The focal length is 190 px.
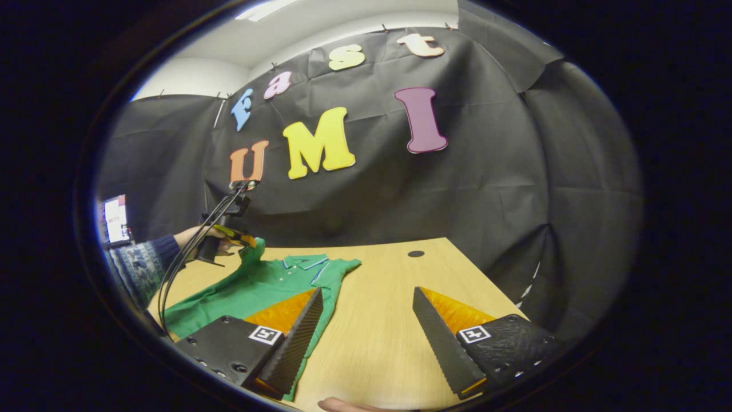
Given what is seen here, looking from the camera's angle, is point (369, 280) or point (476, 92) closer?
point (369, 280)

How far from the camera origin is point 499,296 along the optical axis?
245 mm

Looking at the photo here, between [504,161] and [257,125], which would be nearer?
[504,161]

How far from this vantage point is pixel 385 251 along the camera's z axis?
0.624 m

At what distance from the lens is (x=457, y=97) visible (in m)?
0.513

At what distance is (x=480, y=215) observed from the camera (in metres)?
0.571

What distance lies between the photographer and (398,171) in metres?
0.658

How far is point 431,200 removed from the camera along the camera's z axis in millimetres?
654

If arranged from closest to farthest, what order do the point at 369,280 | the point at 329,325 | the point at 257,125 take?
the point at 329,325 → the point at 369,280 → the point at 257,125

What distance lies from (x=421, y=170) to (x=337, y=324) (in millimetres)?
599

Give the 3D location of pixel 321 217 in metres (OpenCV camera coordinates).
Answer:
(-0.196, 0.032, 0.773)

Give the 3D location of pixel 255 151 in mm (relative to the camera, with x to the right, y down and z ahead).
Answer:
(-628, -381, 836)

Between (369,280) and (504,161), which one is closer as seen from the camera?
(369,280)

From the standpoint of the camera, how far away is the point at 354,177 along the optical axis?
699 millimetres

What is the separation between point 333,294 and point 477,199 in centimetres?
57.7

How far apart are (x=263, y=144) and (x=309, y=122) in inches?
12.46

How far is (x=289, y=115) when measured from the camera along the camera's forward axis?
2.481 ft

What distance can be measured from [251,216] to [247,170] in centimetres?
29.6

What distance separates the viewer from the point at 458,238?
0.631 m

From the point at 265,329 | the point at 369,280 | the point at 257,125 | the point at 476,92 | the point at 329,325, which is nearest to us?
the point at 265,329

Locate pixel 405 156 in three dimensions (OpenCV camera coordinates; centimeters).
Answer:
(14.2, -22.8, 63.5)

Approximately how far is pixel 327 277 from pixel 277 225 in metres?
0.519

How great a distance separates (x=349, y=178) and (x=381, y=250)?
33.2 cm
